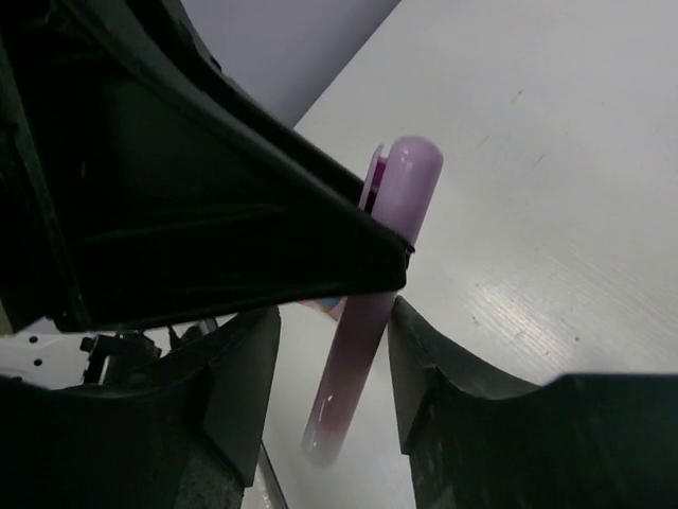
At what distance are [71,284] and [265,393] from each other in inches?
2.43

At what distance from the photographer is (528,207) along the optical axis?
1.163ft

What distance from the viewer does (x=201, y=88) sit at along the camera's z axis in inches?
4.49

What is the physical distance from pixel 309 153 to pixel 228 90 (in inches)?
1.16

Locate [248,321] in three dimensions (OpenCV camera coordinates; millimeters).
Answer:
(-28, 19, 115)

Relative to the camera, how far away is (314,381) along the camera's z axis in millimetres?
416

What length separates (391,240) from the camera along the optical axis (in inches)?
4.26

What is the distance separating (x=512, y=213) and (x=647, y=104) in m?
0.133

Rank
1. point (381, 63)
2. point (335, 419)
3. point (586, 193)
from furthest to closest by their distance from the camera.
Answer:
point (381, 63) > point (586, 193) > point (335, 419)

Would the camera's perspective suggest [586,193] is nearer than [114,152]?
No

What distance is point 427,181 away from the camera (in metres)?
0.114

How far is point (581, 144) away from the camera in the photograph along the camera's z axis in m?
0.349

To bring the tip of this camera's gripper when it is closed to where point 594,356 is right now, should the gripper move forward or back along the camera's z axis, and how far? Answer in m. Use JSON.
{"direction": "forward", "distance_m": 0.131}

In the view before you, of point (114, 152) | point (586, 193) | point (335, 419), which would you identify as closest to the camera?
point (114, 152)

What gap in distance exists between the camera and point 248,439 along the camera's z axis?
0.108 metres

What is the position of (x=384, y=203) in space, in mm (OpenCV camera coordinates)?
(10, -13, 116)

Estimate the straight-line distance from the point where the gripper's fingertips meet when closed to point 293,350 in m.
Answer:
0.317

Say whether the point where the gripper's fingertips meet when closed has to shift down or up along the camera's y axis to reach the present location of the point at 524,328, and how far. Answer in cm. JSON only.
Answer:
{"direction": "down", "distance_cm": 3.9}

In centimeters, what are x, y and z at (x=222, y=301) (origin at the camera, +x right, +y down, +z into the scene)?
(-3.2, 1.3, 10.6)

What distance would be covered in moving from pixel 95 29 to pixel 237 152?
37 mm

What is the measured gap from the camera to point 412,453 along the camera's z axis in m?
0.096

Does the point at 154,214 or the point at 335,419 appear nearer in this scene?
the point at 154,214

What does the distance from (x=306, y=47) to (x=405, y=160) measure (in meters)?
0.610

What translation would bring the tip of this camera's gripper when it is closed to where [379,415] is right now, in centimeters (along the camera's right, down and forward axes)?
(3.3, 12.2, 20.8)

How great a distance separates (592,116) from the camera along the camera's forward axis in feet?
1.158
